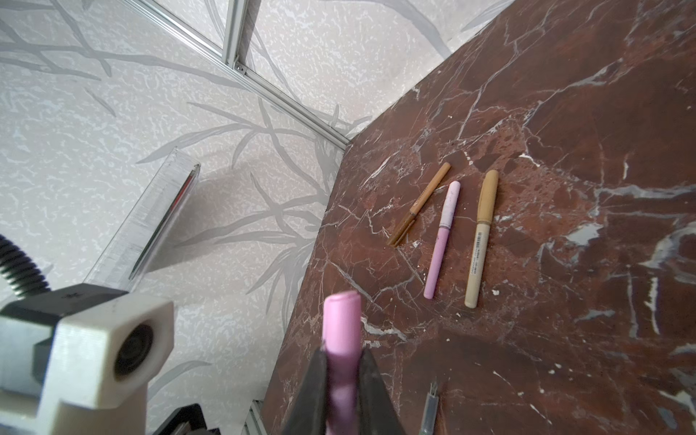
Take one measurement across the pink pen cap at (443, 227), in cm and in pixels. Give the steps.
Physical span ≈ 14.0 cm
Endpoints: (427, 298), (455, 181)
Span in the image = sqrt((455 - 427)^2 + (298 - 181)^2) = 120 px
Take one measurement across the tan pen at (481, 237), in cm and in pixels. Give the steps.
Physical span ≈ 14.0 cm
Endpoints: (471, 307), (491, 170)
Span in the image = sqrt((491 - 471)^2 + (307 - 170)^2) = 138 px
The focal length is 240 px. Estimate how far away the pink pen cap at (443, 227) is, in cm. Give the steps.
Distance = focal length * physical span / span in the image = 240 * 14.0 / 120 = 28.0 cm
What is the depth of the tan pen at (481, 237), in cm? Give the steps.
Distance = focal length * physical span / span in the image = 240 * 14.0 / 138 = 24.3 cm
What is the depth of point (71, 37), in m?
0.532
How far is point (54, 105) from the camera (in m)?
0.503
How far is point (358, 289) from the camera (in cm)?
41.3
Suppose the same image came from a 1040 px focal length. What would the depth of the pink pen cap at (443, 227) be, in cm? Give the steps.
Distance = focal length * physical span / span in the image = 1040 * 14.0 / 120 = 121.3 cm
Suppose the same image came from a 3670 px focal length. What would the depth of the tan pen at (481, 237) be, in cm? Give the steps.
Distance = focal length * physical span / span in the image = 3670 * 14.0 / 138 = 372.3 cm
